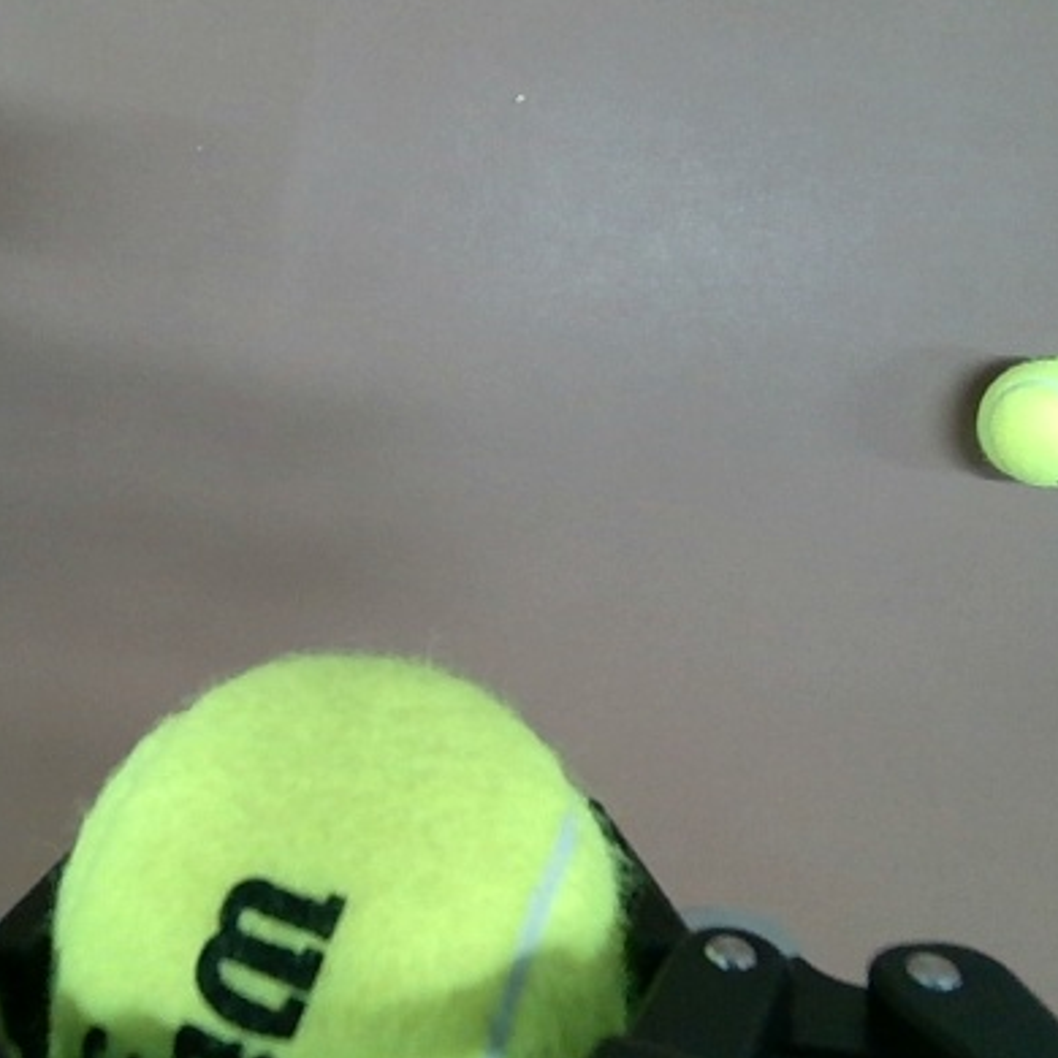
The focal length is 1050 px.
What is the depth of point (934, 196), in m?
0.543
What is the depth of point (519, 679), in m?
0.590
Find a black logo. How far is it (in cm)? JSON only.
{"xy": [261, 1007], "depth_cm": 9.5}
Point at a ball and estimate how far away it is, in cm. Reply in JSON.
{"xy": [345, 891], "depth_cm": 9.9}
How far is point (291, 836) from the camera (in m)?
0.102
